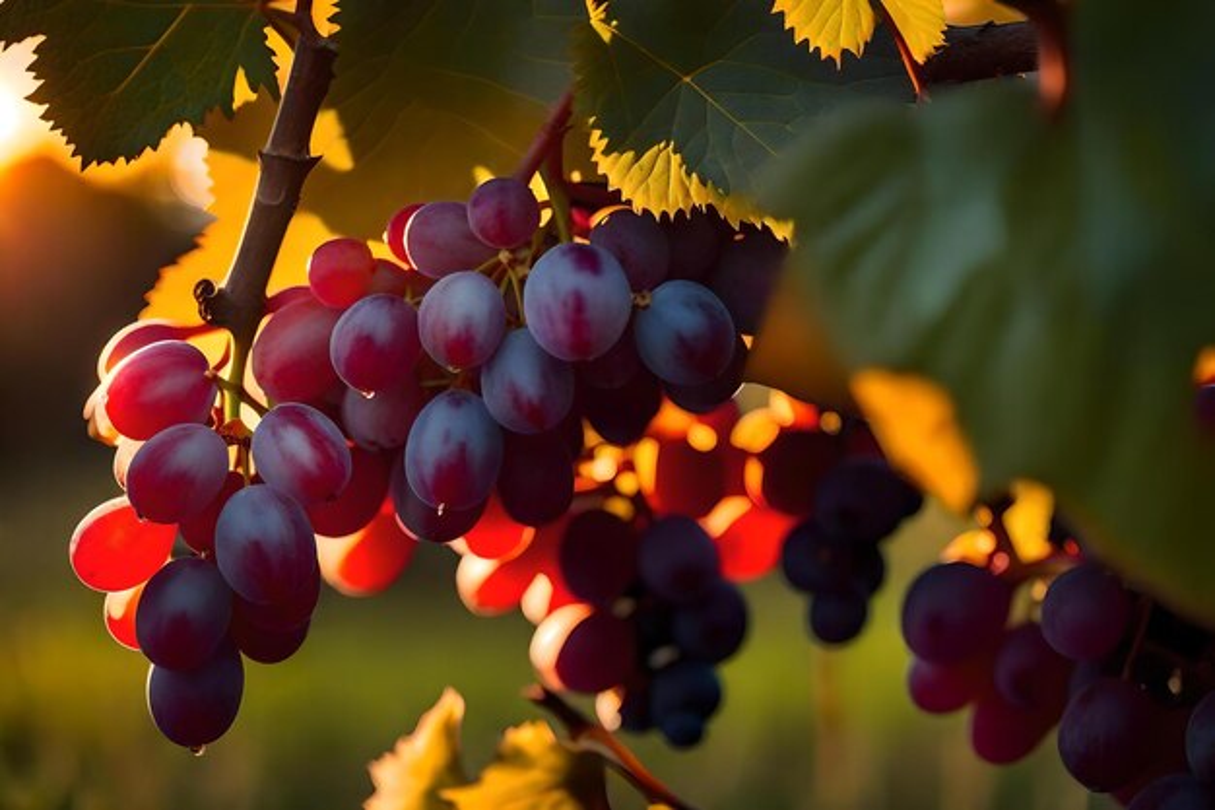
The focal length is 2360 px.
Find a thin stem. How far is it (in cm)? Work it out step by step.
Position in the image: (546, 138)
Edges: (521, 179), (573, 92)
Size in pixels = √((573 - 521)² + (179 - 92)²) = 101 px
Actual size ≈ 2.2 cm
Distance = focal length × actual size / size in pixels = 2360 × 2.2 / 101 = 51.4 cm
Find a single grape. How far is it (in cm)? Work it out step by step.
Position in the image: (577, 302)
Edges: (577, 245), (577, 358)
Size in pixels = 358 - 245 = 113 px
Actual size ≈ 2.2 cm
Distance = focal length × actual size / size in pixels = 2360 × 2.2 / 113 = 45.9 cm
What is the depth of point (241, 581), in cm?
46.7
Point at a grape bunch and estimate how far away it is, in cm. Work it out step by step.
Position in the image: (437, 441)
Edges: (70, 546), (746, 348)
Size in pixels = √((746 - 70)² + (546 - 348)²) = 704 px
Actual size ≈ 14.6 cm
Distance = focal length × actual size / size in pixels = 2360 × 14.6 / 704 = 48.9 cm
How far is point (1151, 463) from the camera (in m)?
0.319
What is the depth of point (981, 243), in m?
0.323
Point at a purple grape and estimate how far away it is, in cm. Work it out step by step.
Position in the image: (266, 546)
Edges: (245, 488), (288, 603)
Size in pixels = √((288 - 245)² + (603 - 488)²) = 123 px
Actual size ≈ 2.4 cm
Distance = focal length × actual size / size in pixels = 2360 × 2.4 / 123 = 46.0 cm
